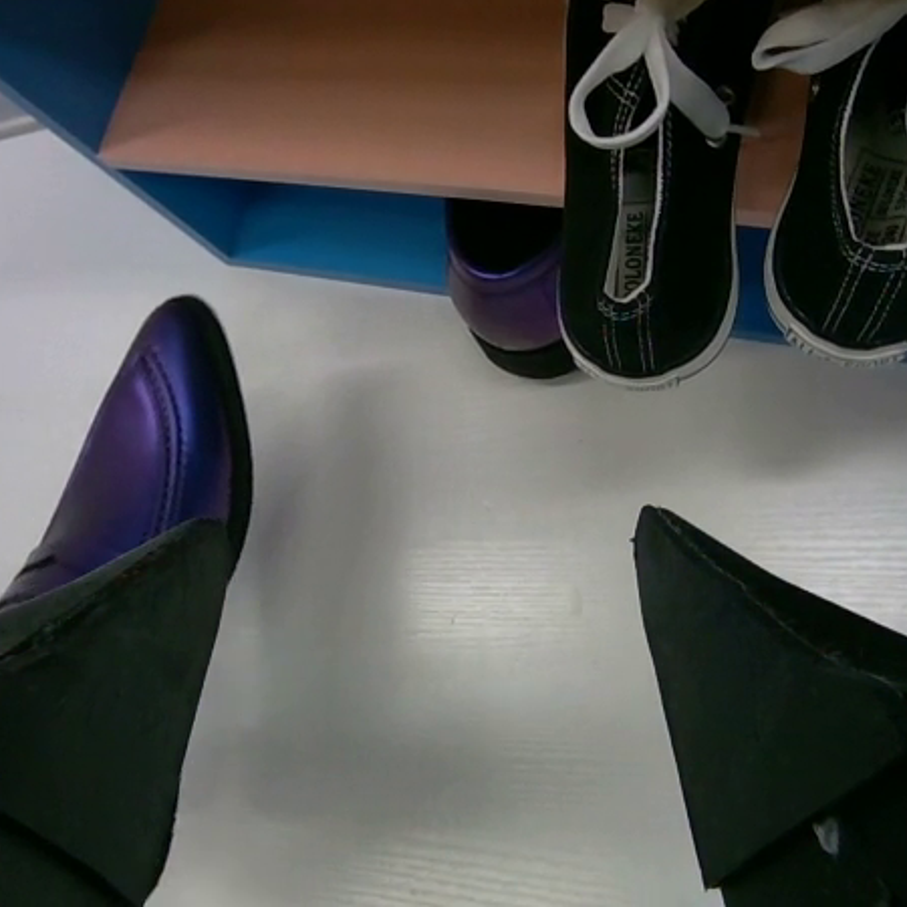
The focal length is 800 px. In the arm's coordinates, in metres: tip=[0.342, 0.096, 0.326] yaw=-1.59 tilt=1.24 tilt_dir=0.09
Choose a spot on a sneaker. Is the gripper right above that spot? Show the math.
Sneaker: at (658, 49)
Going straight down, the gripper lands at: (635, 651)
Gap right in the image ≈ 0.051 m
Gap up in the image ≈ 0.155 m
Image right, in the arm's axes = (cos(yaw), sin(yaw)) = (cos(-1.59), sin(-1.59)) = (-0.019, -1.000)
Image up, in the arm's axes = (-sin(yaw), cos(yaw)) = (1.000, -0.019)
Move = gap right * image right + gap up * image up = 0.051 * (-0.019, -1.000) + 0.155 * (1.000, -0.019) = (0.154, -0.054) m
Goal = tip + move = (0.342, 0.096) + (0.154, -0.054) = (0.496, 0.042) m
Length of the move = sqrt(0.154^2 + (-0.054)^2) = 0.163 m
Lined up (within 0.02 m)? 0.163 >= 0.02, so no
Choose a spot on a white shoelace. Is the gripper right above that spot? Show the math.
White shoelace: at (827, 31)
Going straight down, the gripper lands at: (635, 651)
Gap right in the image ≈ 0.098 m
Gap up in the image ≈ 0.151 m
Image right, in the arm's axes = (cos(yaw), sin(yaw)) = (cos(-1.59), sin(-1.59)) = (-0.019, -1.000)
Image up, in the arm's axes = (-sin(yaw), cos(yaw)) = (1.000, -0.019)
Move = gap right * image right + gap up * image up = 0.098 * (-0.019, -1.000) + 0.151 * (1.000, -0.019) = (0.149, -0.101) m
Goal = tip + move = (0.342, 0.096) + (0.149, -0.101) = (0.491, -0.005) m
Length of the move = sqrt(0.149^2 + (-0.101)^2) = 0.180 m
Lined up (within 0.02 m)? 0.180 >= 0.02, so no
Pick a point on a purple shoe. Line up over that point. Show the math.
Purple shoe: at (504, 246)
Going straight down, the gripper lands at: (635, 651)
Gap right in the image ≈ -0.029 m
Gap up in the image ≈ 0.174 m
Image right, in the arm's axes = (cos(yaw), sin(yaw)) = (cos(-1.59), sin(-1.59)) = (-0.019, -1.000)
Image up, in the arm's axes = (-sin(yaw), cos(yaw)) = (1.000, -0.019)
Move = gap right * image right + gap up * image up = -0.029 * (-0.019, -1.000) + 0.174 * (1.000, -0.019) = (0.175, 0.026) m
Goal = tip + move = (0.342, 0.096) + (0.175, 0.026) = (0.517, 0.122) m
Length of the move = sqrt(0.175^2 + 0.026^2) = 0.177 m
Lined up already (within 0.02 m)? 0.177 >= 0.02, so no
